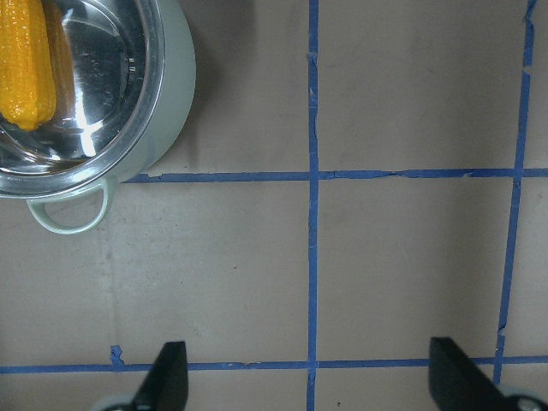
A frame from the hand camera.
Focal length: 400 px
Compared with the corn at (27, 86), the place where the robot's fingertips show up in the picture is lower.
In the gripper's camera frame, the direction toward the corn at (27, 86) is up.
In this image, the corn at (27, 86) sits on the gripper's left.
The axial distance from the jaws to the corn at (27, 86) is 0.213 m.
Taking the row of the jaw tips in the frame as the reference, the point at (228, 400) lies below it.
